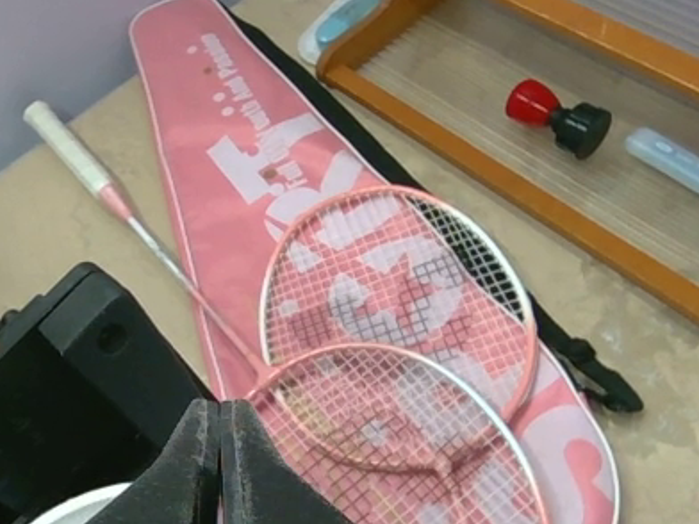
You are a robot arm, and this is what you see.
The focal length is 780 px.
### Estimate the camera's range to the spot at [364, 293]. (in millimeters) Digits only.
618

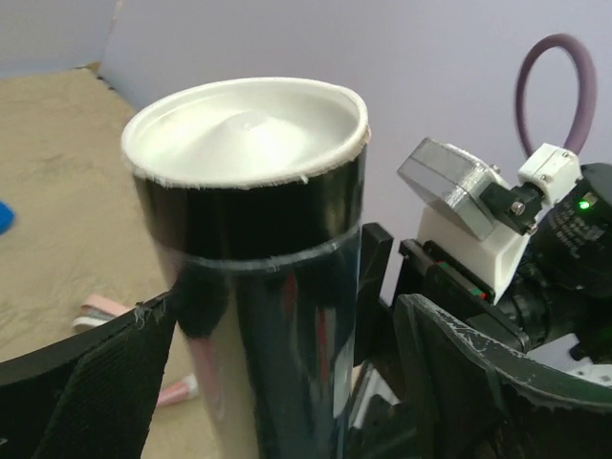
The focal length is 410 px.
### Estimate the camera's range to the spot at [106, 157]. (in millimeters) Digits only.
636

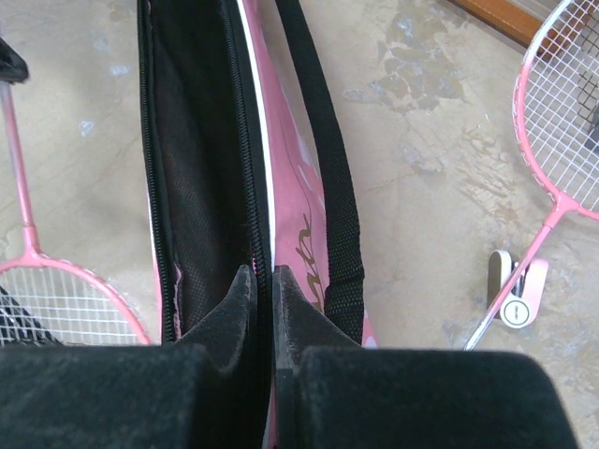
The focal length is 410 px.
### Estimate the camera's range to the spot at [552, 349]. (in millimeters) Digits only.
374

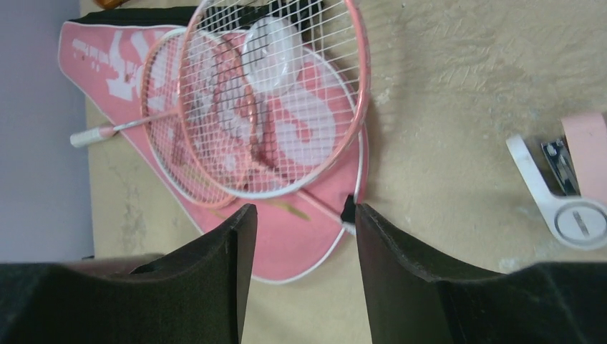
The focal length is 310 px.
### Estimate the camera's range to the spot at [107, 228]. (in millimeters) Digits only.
609

